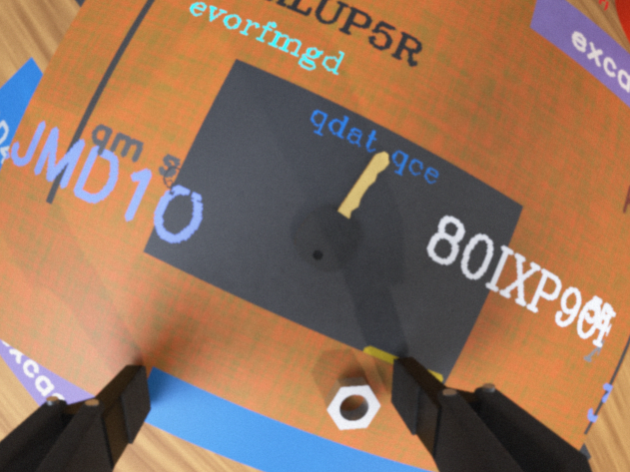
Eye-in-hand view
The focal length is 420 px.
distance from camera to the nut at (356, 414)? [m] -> ~0.17 metres
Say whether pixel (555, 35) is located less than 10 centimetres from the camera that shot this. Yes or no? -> no
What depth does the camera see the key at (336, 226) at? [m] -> ~0.16 metres
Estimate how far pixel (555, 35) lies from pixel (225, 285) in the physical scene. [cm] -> ~21 centimetres
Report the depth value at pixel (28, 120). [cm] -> ~15 centimetres
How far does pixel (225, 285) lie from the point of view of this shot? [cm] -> ~16 centimetres
